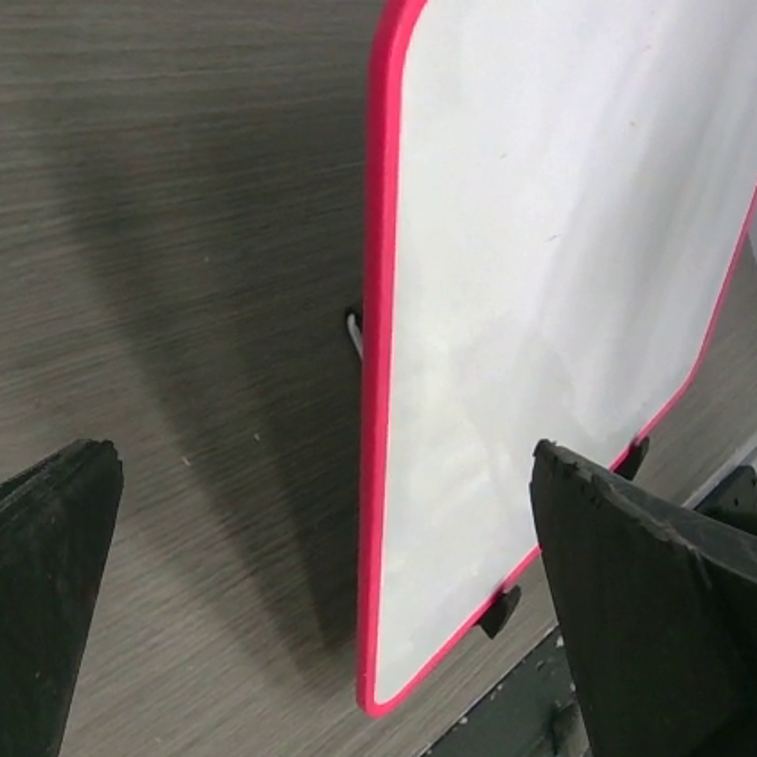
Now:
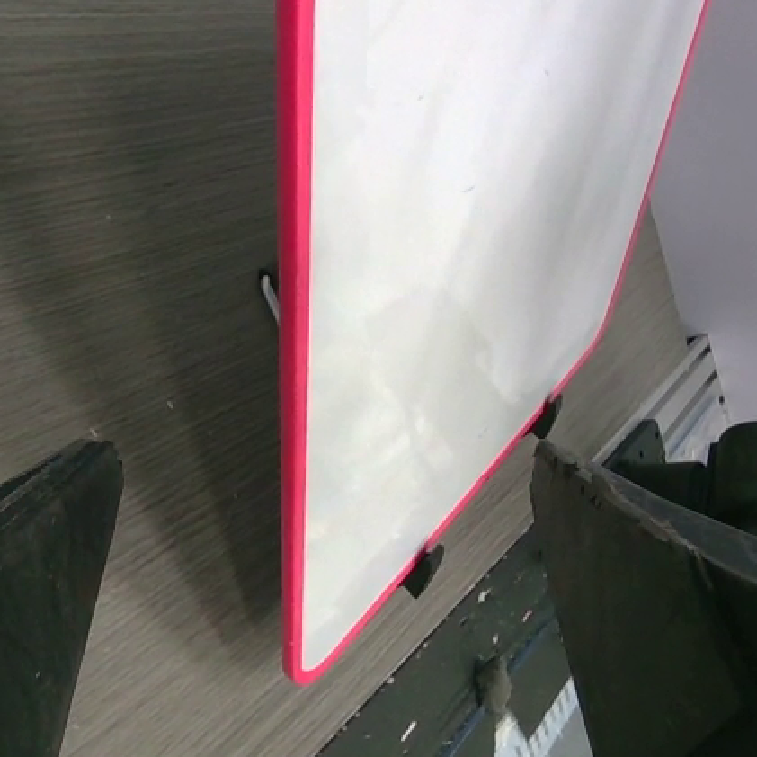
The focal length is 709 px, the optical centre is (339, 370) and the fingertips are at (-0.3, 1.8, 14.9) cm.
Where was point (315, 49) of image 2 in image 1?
[404, 96]
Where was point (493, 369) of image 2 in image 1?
[577, 408]
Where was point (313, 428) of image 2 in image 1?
[393, 458]
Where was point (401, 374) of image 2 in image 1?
[484, 409]
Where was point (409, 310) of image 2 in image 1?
[492, 347]
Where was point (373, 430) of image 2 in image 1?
[453, 464]
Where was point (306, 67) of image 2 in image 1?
[395, 112]
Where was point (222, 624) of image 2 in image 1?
[299, 651]
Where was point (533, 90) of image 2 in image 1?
[618, 140]
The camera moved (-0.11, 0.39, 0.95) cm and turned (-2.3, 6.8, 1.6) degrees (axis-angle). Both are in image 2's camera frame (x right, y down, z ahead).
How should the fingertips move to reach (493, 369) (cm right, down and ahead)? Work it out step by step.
Same point in image 1: (577, 408)
Lens distortion: small
Without the rotation = (577, 408) rotated by (2.3, -6.8, -1.6) degrees = (487, 373)
Shift in x = 487 - 493 = -6 px, too small to triangulate
Depth by eye ≈ 32.3 cm
Right of the camera = (x - centre x) · depth / focal length = (493 - 339) · 32.3 / 709 = 7.0 cm
Down from the camera = (y - centre y) · depth / focal length = (369 - 370) · 32.3 / 709 = 0.0 cm
Offset = (right, down, depth) - fingertips = (7.0, 0.0, 32.3) - (-0.3, 1.8, 14.9) = (7.3, -1.8, 17.4) cm
Between the fingers? no
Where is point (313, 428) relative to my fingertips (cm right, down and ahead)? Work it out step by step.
Same point in image 1: (393, 458)
Lens distortion: small
Without the rotation = (393, 458) rotated by (2.3, -6.8, -1.6) degrees = (311, 429)
Shift in x = 311 - 313 = -2 px, too small to triangulate
Depth by eye ≈ 20.1 cm
Right of the camera = (x - centre x) · depth / focal length = (313 - 339) · 20.1 / 709 = -0.7 cm
Down from the camera = (y - centre y) · depth / focal length = (428 - 370) · 20.1 / 709 = 1.6 cm
Offset = (right, down, depth) - fingertips = (-0.7, 1.6, 20.1) - (-0.3, 1.8, 14.9) = (-0.4, -0.2, 5.2) cm
Between the fingers? no
